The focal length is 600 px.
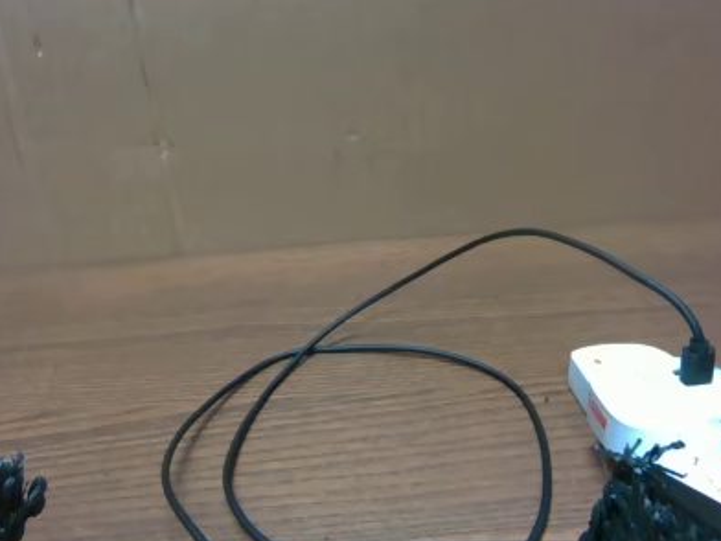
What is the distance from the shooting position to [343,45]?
1.838 feet

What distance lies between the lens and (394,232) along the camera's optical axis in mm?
644

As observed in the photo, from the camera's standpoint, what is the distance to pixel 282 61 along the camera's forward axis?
0.564 meters

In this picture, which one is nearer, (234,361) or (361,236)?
(234,361)

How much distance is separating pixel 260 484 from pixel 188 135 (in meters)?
0.379

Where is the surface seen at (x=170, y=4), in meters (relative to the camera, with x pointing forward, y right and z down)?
(0.537, -0.176, -0.246)

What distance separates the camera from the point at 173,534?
310 mm

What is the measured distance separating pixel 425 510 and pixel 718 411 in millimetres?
150

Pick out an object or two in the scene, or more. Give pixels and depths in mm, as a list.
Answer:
- socket (648,402): 304 mm
- cardboard wall (322,87): 576 mm

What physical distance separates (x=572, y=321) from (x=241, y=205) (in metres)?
0.342

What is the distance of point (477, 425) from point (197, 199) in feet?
1.262

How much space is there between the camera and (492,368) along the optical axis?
420 mm

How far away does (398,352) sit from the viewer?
1.481 ft

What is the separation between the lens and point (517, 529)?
305 millimetres

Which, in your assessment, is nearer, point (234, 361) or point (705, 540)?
point (705, 540)

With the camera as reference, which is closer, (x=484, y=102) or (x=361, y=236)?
(x=484, y=102)

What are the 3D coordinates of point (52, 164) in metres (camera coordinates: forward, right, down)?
(0.594, -0.319, -0.110)

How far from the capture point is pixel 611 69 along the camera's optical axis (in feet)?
1.902
